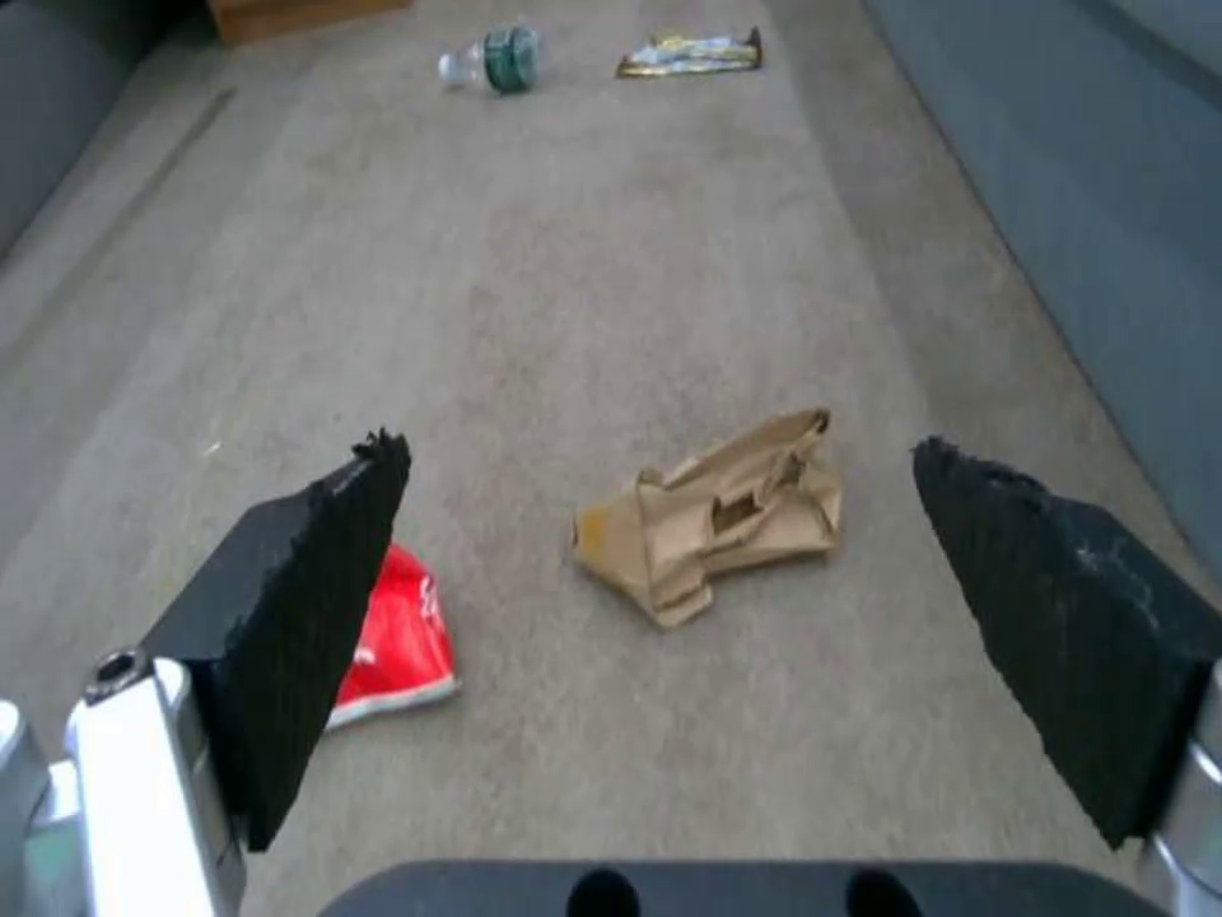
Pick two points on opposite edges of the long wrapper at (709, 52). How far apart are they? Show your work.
Physical span ~ 19.9 cm
Edge pixels: (620, 61), (761, 48)
Span in pixels = sqrt((761 - 620)**2 + (61 - 48)**2) = 142 px
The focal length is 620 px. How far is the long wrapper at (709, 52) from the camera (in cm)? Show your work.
Distance from the camera = focal length * physical span / span in pixels = 620 * 19.9 / 142 = 86.9 cm
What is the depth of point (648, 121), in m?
0.796
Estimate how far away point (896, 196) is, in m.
0.620
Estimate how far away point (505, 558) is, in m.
0.447
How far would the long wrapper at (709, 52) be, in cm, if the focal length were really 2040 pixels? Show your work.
Distance from the camera = focal length * physical span / span in pixels = 2040 * 19.9 / 142 = 285.9 cm
